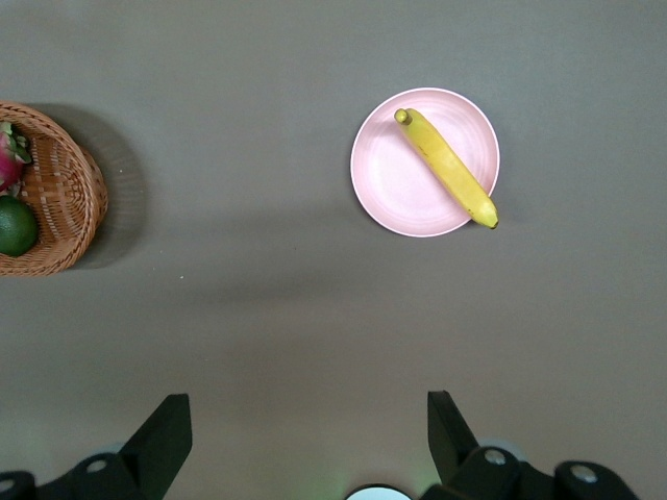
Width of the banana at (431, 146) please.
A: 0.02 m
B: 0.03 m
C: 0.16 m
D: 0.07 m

B

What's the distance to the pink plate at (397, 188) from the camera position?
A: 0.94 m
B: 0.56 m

B

